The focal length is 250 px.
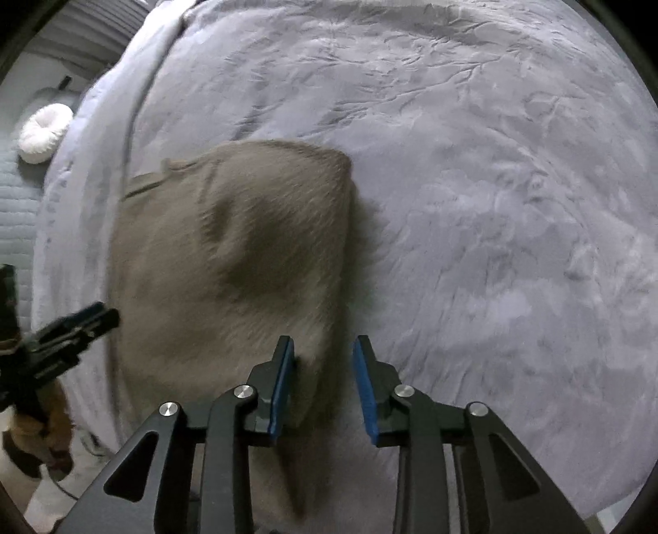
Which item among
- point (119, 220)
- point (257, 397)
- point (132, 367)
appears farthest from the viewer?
point (119, 220)

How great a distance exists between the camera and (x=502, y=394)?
0.100 m

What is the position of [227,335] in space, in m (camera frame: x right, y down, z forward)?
(-0.054, 0.033, 0.132)

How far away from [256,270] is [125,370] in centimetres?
16.7

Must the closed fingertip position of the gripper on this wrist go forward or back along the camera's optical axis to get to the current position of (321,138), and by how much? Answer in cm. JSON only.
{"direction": "forward", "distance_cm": 2.6}

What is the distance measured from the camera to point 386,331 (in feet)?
0.420

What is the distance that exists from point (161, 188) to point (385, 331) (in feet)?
0.734

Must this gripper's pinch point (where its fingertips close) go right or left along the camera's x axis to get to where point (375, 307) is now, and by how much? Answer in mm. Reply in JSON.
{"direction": "right", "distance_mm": 27}

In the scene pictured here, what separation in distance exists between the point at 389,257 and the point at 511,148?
113 mm

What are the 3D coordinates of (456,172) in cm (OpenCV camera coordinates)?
(8.0, -6.3, 12.5)

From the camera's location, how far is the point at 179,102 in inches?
9.26

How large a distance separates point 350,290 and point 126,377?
0.207 metres

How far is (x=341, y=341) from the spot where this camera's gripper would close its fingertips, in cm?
1.1

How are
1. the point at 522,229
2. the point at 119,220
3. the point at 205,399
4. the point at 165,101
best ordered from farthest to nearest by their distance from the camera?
the point at 165,101 → the point at 119,220 → the point at 205,399 → the point at 522,229

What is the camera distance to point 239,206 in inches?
5.15

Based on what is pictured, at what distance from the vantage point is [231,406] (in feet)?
0.223

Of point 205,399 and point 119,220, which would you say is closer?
point 205,399

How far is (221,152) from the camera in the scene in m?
0.155

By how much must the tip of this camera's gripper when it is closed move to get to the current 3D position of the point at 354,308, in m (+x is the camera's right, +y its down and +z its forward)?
(0.016, -0.020, 0.006)

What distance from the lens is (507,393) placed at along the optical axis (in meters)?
0.099

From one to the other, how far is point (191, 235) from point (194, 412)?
0.377 feet

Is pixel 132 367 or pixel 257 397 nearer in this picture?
pixel 257 397

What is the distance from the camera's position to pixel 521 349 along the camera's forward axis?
0.100 meters

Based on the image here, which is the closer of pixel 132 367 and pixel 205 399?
pixel 205 399

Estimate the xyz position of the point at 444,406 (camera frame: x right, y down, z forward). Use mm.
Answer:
(42, 45, 71)

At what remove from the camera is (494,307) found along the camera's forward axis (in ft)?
0.360

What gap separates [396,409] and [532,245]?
118mm
